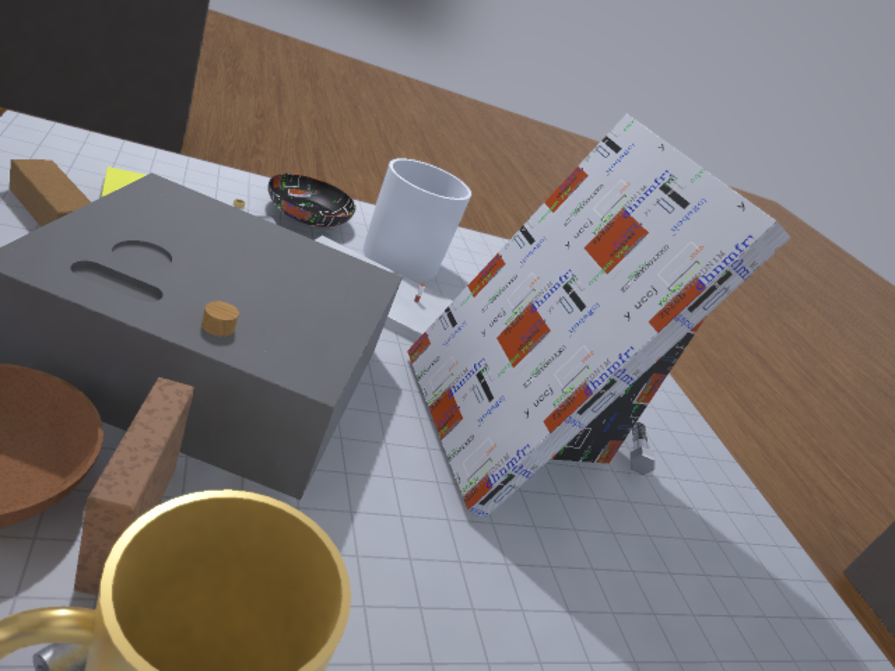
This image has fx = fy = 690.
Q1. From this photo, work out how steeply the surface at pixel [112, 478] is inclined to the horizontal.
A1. 0°.

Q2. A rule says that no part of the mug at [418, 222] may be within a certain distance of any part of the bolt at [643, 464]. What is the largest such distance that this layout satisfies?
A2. 24.6 cm.

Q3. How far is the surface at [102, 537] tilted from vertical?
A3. 0°.

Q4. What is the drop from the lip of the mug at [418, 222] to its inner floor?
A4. 8.8 cm.

